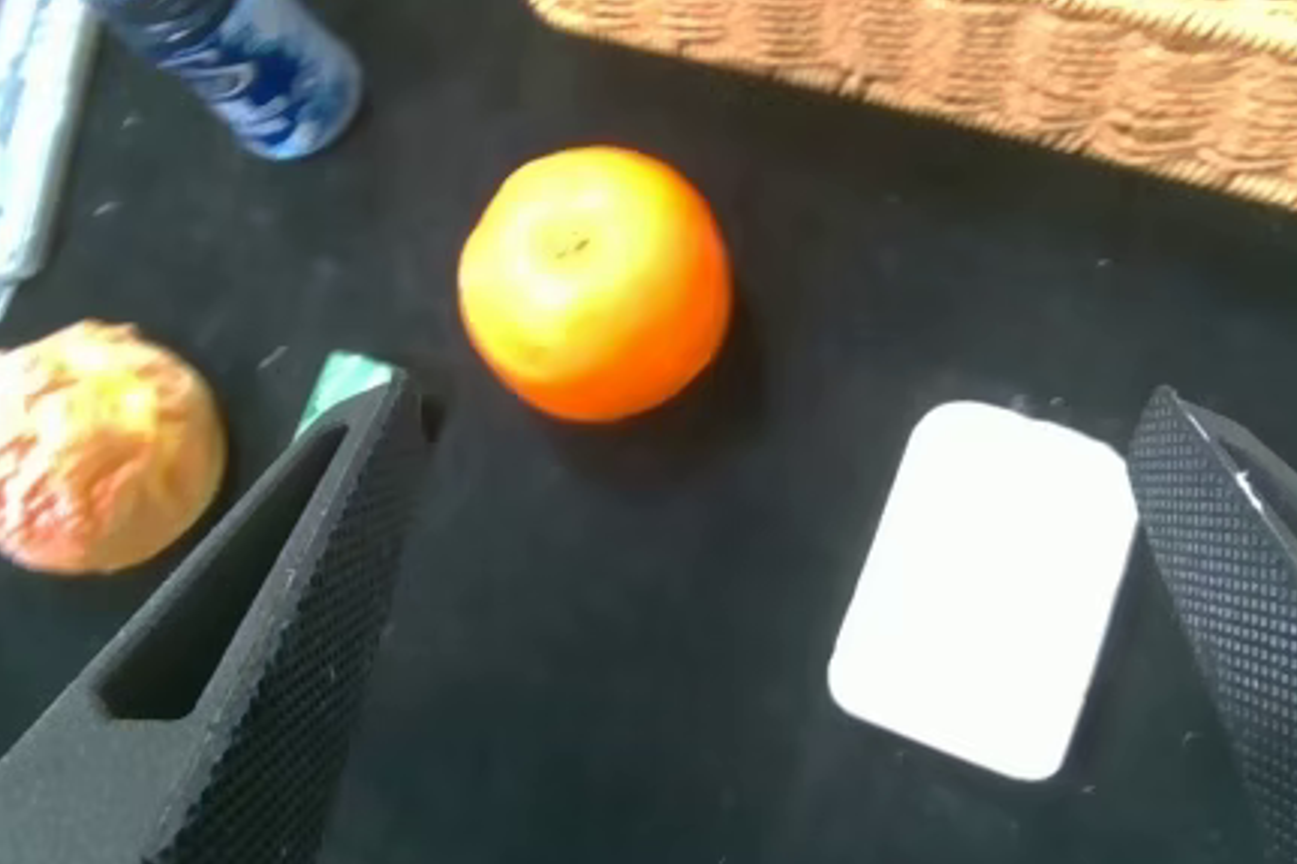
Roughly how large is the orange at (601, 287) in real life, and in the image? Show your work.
Actual span: about 7.3 cm
Edges: (501, 187), (693, 378)
Span in the image = sqrt((693 - 501)^2 + (378 - 187)^2) = 271 px
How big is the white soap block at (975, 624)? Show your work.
Actual span: about 8.8 cm
Edges: (935, 748), (1043, 422)
Span in the image = sqrt((1043 - 935)^2 + (748 - 422)^2) = 343 px
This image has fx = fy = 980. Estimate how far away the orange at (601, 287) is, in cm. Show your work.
Depth = focal length * actual span / span in the image = 980 * 7.3 / 271 = 26.4 cm
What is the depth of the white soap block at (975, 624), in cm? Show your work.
Depth = focal length * actual span / span in the image = 980 * 8.8 / 343 = 25.1 cm
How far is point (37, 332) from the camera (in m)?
0.35
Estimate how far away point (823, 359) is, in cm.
28.4
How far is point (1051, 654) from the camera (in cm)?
24.0
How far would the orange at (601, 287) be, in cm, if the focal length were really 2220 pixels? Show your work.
Depth = focal length * actual span / span in the image = 2220 * 7.3 / 271 = 59.8 cm
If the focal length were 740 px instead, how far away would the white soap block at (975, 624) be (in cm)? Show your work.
Depth = focal length * actual span / span in the image = 740 * 8.8 / 343 = 19.0 cm
